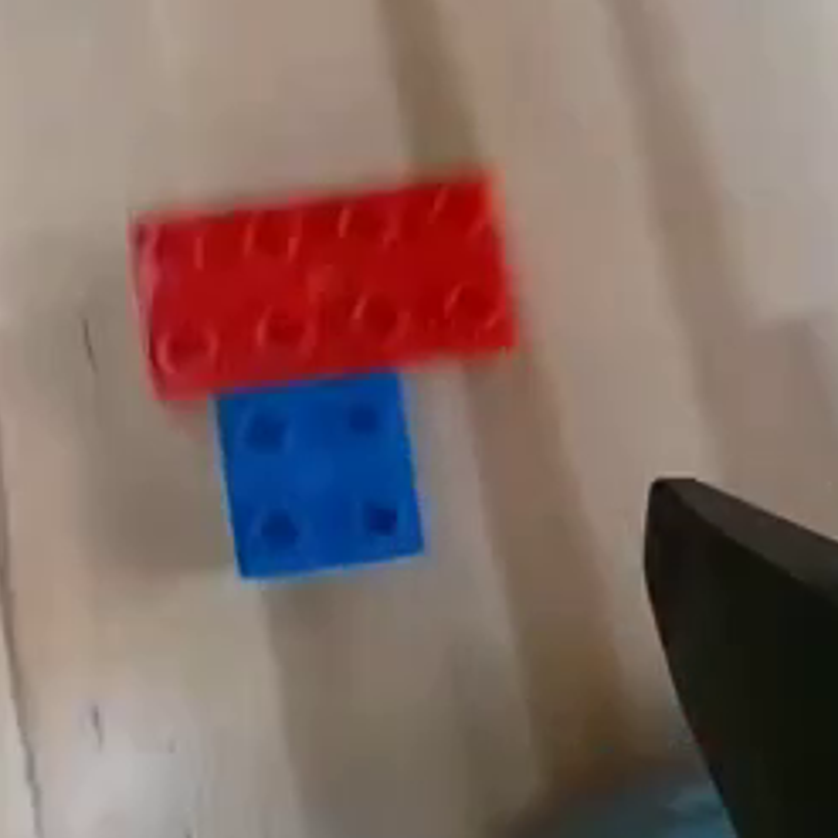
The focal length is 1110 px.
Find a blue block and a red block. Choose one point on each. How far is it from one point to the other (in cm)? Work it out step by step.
Blue block: at (313, 435), depth ≈ 18.8 cm
Red block: at (344, 283), depth ≈ 19.1 cm
Offset across the image ≈ 2.7 cm
Depth offset = 19.1 - 18.8 = 0.3 cm
Total distance = sqrt(offset across the image^2 + depth offset^2) = sqrt(2.7^2 + 0.3^2) = 2.7 cm
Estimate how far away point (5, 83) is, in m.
0.213
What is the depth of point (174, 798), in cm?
19.7
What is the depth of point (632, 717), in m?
0.202
